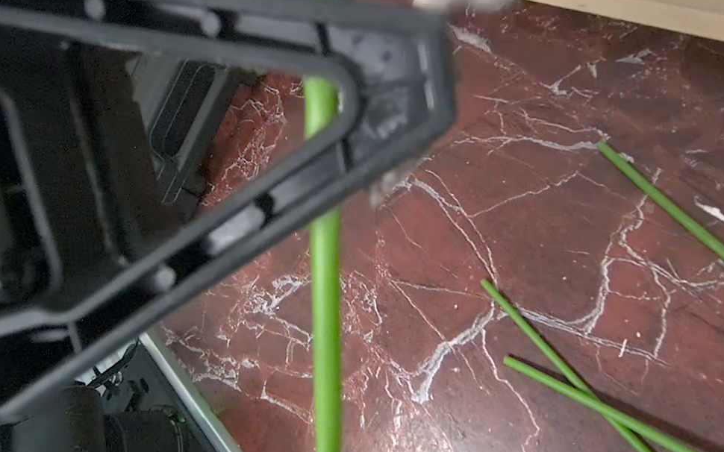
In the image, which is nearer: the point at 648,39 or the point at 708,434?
the point at 708,434

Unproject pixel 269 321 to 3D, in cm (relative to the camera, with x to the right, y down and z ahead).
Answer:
(-7.7, 7.2, 40.8)

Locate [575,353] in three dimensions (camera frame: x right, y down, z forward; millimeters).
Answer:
(117, 65, 295)

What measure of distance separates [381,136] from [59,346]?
0.189ft

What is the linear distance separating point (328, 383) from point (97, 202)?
0.050 meters

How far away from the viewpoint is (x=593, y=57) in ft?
1.055

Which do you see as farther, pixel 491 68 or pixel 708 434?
pixel 491 68

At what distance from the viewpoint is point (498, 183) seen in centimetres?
33.6

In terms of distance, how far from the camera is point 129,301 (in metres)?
0.074

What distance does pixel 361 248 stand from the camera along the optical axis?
1.241ft

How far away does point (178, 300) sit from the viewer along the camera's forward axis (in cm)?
7.3

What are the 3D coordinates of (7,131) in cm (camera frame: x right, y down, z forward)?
(-5.4, -1.3, 7.1)

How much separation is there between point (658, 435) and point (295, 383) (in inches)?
9.08

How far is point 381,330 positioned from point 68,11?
31.0cm

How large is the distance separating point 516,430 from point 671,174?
0.519 ft

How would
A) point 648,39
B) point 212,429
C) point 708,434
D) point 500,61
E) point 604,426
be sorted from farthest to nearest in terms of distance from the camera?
point 212,429
point 500,61
point 648,39
point 604,426
point 708,434

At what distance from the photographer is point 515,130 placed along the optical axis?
0.337 m

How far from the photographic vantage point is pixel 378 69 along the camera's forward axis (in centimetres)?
7.0

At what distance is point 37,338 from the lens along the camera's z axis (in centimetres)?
7.3

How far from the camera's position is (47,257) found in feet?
0.244

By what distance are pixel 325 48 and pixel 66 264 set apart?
5.0cm

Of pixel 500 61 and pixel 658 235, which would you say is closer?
pixel 658 235

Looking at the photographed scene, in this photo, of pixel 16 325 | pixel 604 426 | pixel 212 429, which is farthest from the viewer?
pixel 212 429
